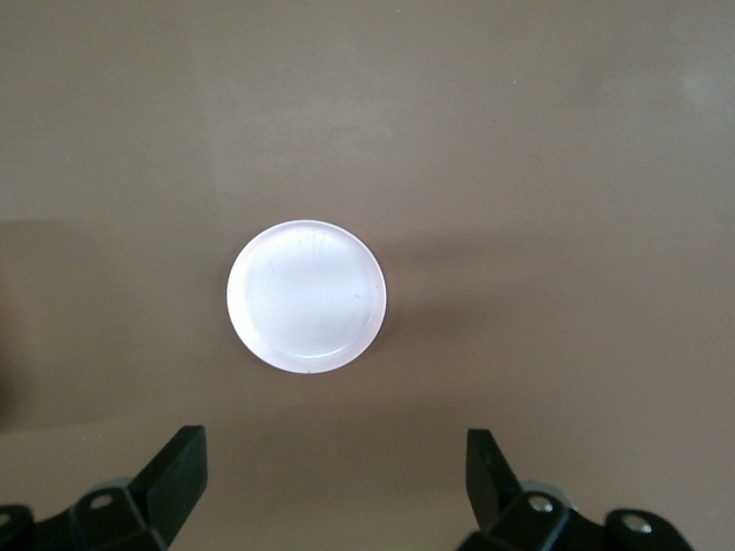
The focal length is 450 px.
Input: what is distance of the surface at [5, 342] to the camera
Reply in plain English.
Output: The surface at [5, 342] is at a depth of 0.532 metres.
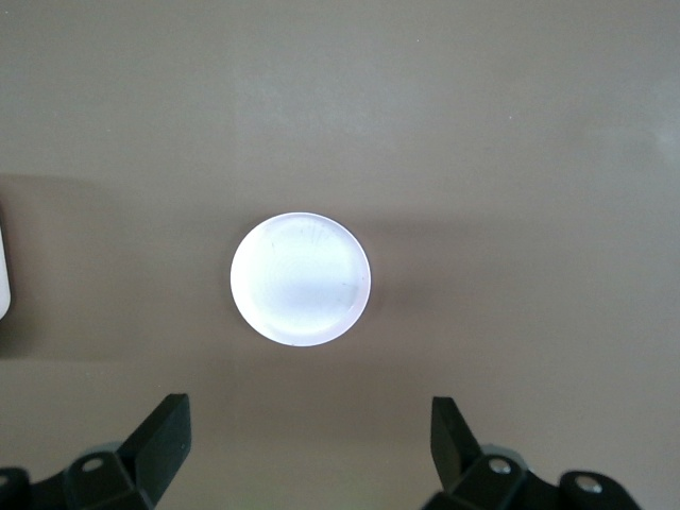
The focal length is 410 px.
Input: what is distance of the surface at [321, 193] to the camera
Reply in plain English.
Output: The surface at [321, 193] is at a depth of 0.536 metres.
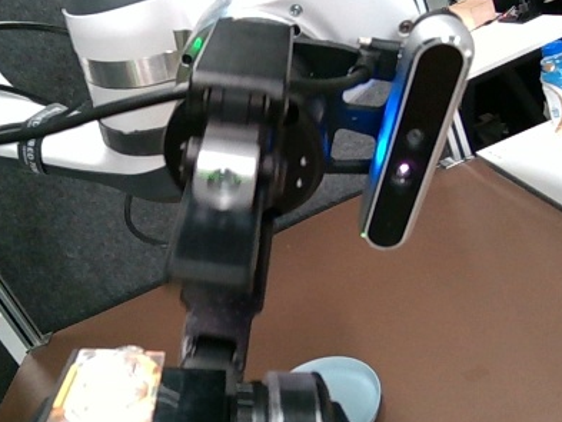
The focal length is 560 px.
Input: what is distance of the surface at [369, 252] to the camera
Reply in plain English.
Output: The surface at [369, 252] is at a depth of 1.142 metres.
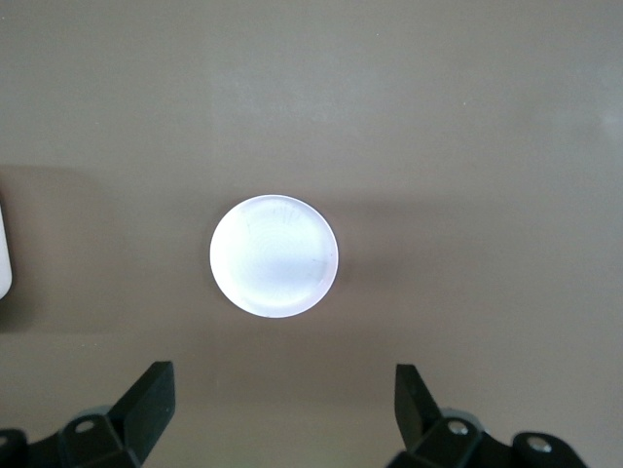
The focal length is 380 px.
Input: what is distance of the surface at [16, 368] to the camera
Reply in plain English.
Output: The surface at [16, 368] is at a depth of 0.605 metres.
